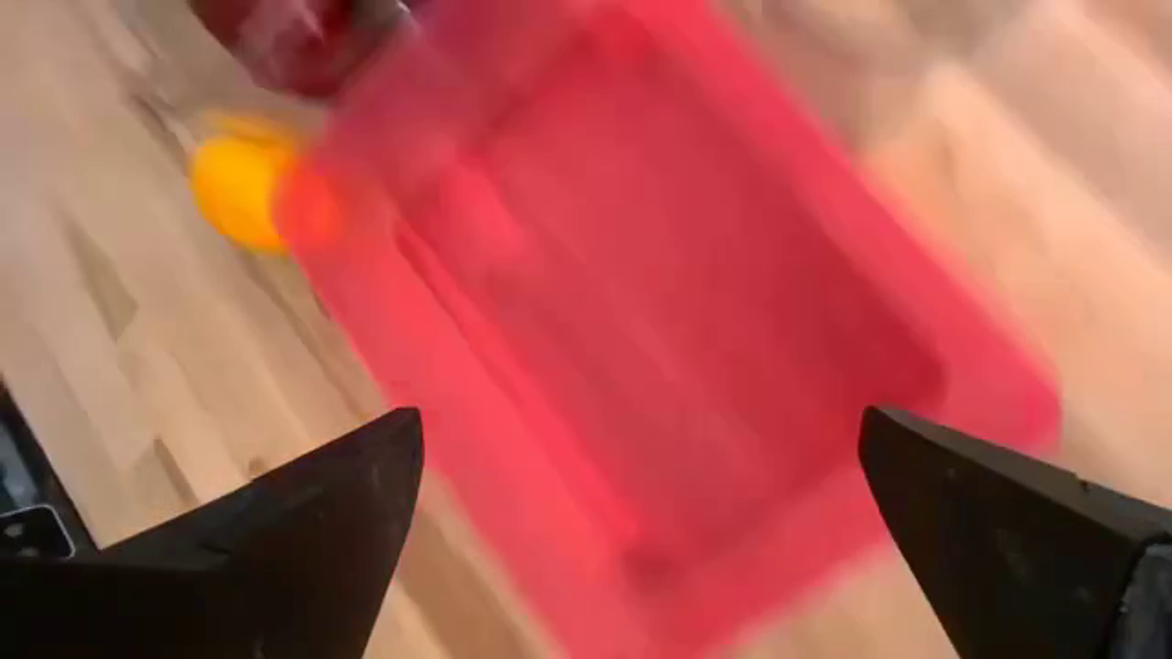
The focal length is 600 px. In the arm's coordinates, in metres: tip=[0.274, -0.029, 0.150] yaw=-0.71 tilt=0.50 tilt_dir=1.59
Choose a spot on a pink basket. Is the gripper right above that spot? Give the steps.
Pink basket: at (619, 275)
Spot straight below the gripper: (747, 377)
Gap right in the image ≈ -0.058 m
Gap up in the image ≈ 0.045 m
Image right, in the arm's axes = (cos(yaw), sin(yaw)) = (cos(-0.71), sin(-0.71)) = (0.758, -0.652)
Image up, in the arm's axes = (-sin(yaw), cos(yaw)) = (0.652, 0.758)
Move = gap right · image right + gap up · image up = -0.058 · (0.758, -0.652) + 0.045 · (0.652, 0.758) = (-0.015, 0.072) m
Target = tip + move = (0.274, -0.029) + (-0.015, 0.072) = (0.259, 0.043) m
Distance to move = √((-0.015)² + 0.072²) = 0.074 m
Lined up (within 0.02 m)? 0.074 ≥ 0.02, so no
